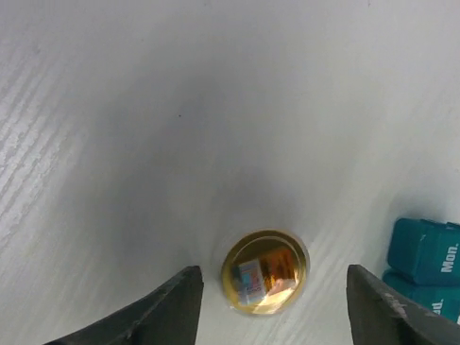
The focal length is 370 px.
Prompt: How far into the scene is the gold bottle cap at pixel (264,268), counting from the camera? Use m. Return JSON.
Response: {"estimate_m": 0.148}

